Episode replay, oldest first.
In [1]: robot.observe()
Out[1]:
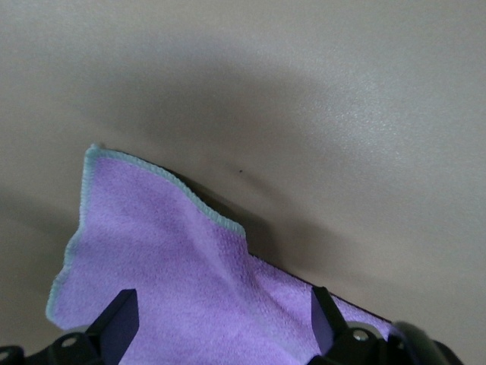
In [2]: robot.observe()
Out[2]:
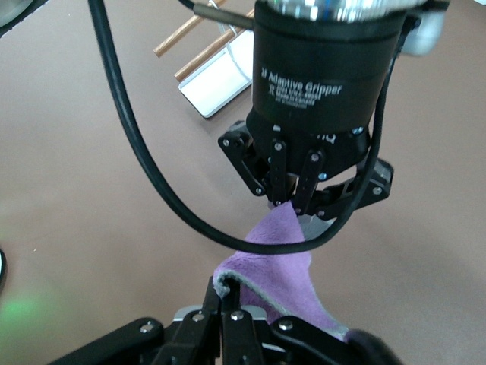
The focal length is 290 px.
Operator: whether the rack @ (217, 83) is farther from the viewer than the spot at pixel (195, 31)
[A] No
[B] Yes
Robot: A
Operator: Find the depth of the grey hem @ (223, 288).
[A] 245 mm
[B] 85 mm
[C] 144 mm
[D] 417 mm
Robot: C
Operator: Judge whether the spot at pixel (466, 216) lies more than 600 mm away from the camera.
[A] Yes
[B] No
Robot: B
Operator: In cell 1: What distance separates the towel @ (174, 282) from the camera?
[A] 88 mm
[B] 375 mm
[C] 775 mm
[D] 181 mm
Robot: D
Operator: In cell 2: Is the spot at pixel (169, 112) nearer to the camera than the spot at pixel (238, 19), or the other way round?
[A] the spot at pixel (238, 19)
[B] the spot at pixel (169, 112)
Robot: A
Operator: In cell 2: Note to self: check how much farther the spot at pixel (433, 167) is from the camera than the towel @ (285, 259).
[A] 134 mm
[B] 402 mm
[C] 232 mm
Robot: C
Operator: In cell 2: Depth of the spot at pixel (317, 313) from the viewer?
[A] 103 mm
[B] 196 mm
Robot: B
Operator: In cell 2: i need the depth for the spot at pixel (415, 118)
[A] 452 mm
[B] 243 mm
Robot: A
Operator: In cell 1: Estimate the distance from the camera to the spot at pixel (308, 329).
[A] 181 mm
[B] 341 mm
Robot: A
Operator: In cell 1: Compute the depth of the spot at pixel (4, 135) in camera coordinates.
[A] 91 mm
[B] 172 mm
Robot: B
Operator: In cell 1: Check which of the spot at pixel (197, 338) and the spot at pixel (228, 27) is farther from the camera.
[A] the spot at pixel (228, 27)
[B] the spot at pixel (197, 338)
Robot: B
